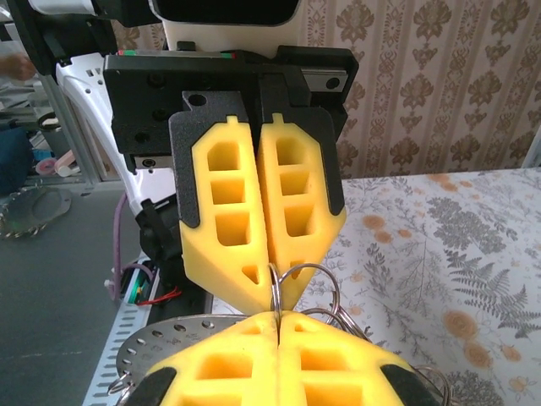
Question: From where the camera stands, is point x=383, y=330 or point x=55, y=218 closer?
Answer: The nearer one is point x=383, y=330.

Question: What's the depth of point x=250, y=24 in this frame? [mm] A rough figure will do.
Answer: Point x=250, y=24 sits about 121 millimeters away.

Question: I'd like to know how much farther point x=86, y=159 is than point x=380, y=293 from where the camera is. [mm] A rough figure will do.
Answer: The gap is 237 millimeters.

